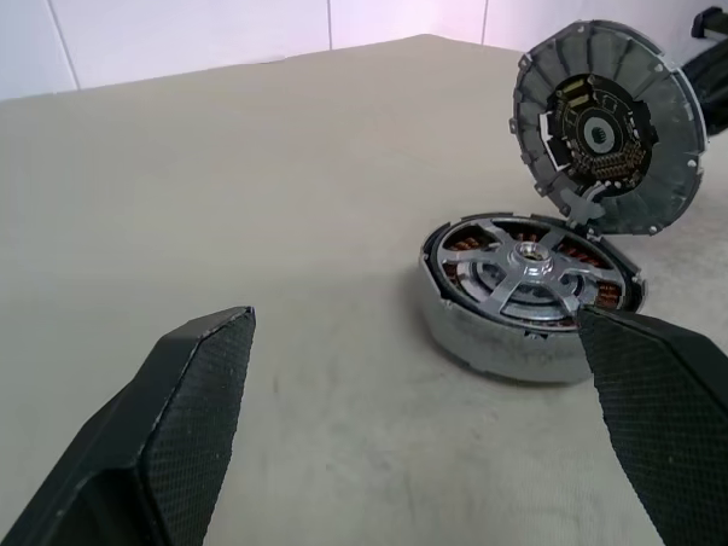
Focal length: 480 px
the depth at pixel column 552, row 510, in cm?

12.7 centimeters.

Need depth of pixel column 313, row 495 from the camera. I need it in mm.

133 millimeters.

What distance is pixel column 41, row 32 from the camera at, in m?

0.470 meters.

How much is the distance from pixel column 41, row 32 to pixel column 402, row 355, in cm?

52.0 centimeters.

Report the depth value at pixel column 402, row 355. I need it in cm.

18.0 centimeters.

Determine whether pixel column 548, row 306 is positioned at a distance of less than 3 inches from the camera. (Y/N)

N.

